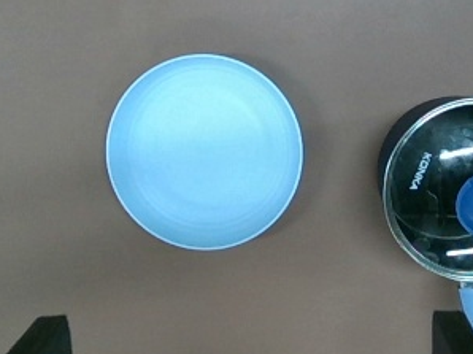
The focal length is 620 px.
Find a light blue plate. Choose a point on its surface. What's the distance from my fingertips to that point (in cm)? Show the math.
Where the fingertips would meet: at (252, 324), depth: about 16.4 cm
Light blue plate: at (202, 138), depth: about 63.7 cm
Ahead = object depth - fingertip depth = 63.7 - 16.4 = 47.3 cm
Right of the fingertips: about -8.3 cm
Down from the fingertips: about -2.0 cm
Total distance = sqrt(ahead^2 + right^2 + down^2) = sqrt(47.3^2 + (-8.3)^2 + (-2.0)^2) = 48.1 cm
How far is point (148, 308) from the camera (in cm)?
65.8
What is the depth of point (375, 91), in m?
0.636
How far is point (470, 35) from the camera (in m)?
0.625
